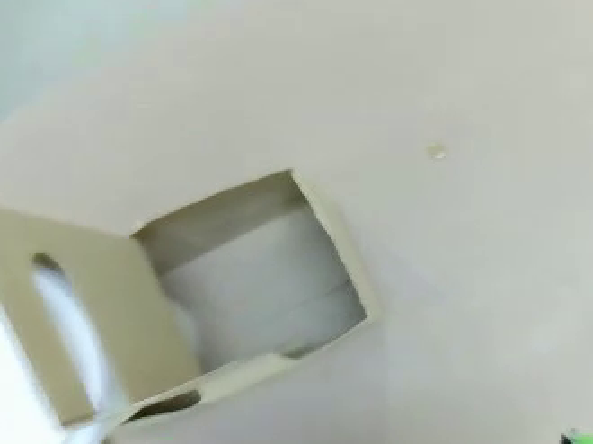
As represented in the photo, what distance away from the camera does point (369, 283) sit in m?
0.39

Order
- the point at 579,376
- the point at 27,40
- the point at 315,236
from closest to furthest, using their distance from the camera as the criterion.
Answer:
the point at 579,376 → the point at 315,236 → the point at 27,40

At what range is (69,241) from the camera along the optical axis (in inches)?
10.26

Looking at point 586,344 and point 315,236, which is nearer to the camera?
point 586,344

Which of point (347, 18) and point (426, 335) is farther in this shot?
point (347, 18)

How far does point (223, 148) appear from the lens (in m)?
0.43

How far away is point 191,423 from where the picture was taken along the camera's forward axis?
403mm

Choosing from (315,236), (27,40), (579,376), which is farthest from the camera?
(27,40)

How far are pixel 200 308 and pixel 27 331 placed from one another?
0.701 ft

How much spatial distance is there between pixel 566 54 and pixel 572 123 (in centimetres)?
4.8

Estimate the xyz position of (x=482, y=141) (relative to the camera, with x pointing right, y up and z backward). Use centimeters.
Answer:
(11.5, 5.2, -39.4)

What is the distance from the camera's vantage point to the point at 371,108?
0.41 m

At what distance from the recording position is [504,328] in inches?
14.62

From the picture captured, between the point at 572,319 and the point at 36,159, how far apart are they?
38.8 centimetres

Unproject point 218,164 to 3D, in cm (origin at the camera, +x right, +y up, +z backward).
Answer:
(-5.2, 3.9, -42.9)

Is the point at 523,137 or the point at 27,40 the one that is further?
the point at 27,40

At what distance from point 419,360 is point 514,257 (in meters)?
0.09

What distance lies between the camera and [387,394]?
14.96 inches

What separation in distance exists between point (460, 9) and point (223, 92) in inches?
6.63

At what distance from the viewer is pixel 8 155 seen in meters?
0.47

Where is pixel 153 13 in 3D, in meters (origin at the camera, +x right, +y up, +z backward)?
(-0.346, 0.509, -1.506)

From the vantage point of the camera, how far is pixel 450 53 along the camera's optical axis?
1.340ft

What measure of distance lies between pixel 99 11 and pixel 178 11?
0.23 meters
